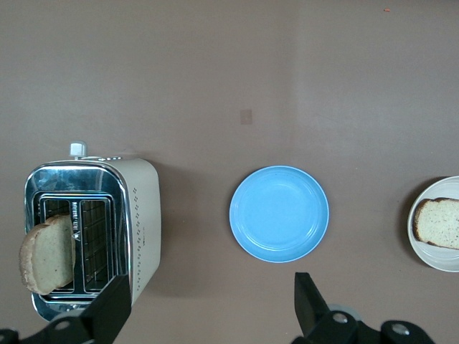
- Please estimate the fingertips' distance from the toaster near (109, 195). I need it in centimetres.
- 28.2 centimetres.
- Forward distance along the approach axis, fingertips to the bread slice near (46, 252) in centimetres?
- 20.9 centimetres.
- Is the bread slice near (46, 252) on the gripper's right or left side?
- Left.
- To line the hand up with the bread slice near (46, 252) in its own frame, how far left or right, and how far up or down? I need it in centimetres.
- Left: 24.4 centimetres / down: 6.3 centimetres.
